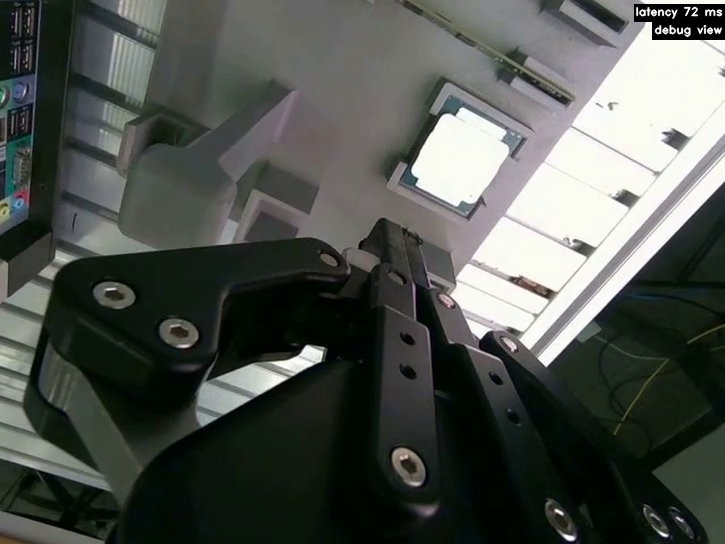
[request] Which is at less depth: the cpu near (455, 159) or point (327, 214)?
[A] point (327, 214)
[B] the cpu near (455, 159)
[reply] B
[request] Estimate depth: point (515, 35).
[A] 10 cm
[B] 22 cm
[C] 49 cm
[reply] B
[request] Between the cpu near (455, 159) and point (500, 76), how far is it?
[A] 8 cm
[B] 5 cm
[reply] B
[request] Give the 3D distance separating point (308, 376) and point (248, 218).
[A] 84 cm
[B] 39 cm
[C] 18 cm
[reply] C
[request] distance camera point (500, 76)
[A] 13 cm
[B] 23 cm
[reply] B
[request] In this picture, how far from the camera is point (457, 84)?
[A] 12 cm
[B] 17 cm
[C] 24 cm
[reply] C
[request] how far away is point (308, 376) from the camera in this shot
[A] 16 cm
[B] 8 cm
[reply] B
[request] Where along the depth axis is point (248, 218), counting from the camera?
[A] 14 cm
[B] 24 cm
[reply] B
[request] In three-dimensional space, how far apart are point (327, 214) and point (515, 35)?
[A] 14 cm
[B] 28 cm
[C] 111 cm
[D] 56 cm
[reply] A
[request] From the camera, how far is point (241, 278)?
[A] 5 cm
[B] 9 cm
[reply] B
